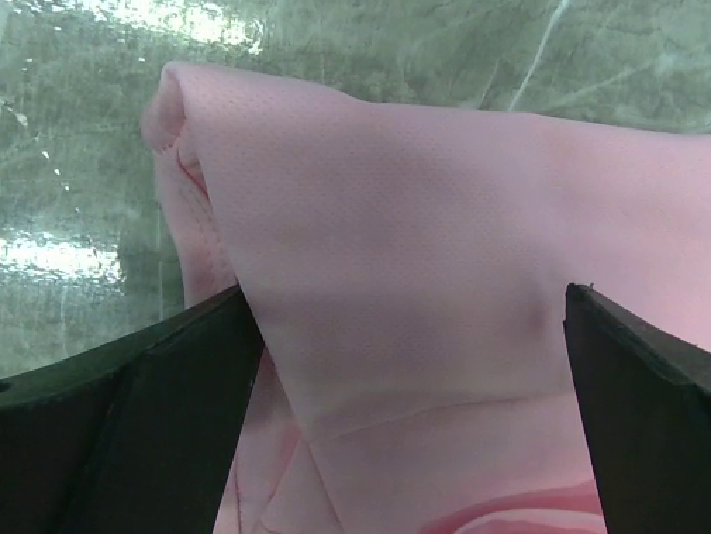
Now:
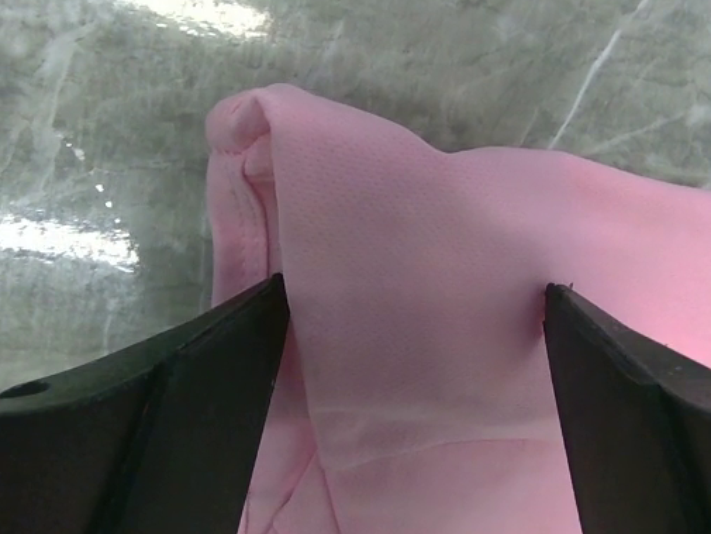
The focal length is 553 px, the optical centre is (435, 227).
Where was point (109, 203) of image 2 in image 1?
[57, 170]
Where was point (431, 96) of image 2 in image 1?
[386, 50]
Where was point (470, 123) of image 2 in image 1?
[429, 77]
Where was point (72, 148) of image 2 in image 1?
[14, 114]
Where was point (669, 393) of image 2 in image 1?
on the gripper
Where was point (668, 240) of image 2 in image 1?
[642, 192]
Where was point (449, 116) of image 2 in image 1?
[406, 70]
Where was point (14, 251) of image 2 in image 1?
out of view
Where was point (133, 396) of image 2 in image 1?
on the gripper
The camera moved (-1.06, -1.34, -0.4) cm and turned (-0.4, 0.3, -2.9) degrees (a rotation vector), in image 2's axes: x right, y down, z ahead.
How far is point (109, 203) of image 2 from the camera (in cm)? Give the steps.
Same point in image 1: (57, 170)
Lens distortion: small
Without the rotation = (57, 170) rotated by (0.4, -0.3, 2.9) degrees = (56, 147)
Disparity in y = 147 − 203 = -56 px
Pixels from centre = 147 − 227 = -80 px
Depth = (focal length × move down − pixels from centre × move ahead) ÷ disparity = (553 × (-1.34) − (-80) × (-0.4)) ÷ (-56) = (-741.02 − 32) ÷ (-56) = -773.02 ÷ (-56) = 13.8 cm
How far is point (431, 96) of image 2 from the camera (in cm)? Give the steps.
Same point in image 1: (386, 50)
Lens distortion: small
Without the rotation = (386, 50) rotated by (0.4, -0.3, 2.9) degrees = (392, 43)
Disparity in y = 43 − 96 = -53 px
Pixels from centre = 43 − 227 = -184 px
Depth = (focal length × move down − pixels from centre × move ahead) ÷ disparity = (553 × (-1.34) − (-184) × (-0.4)) ÷ (-53) = (-741.02 − 73.6) ÷ (-53) = -814.62 ÷ (-53) = 15.4 cm
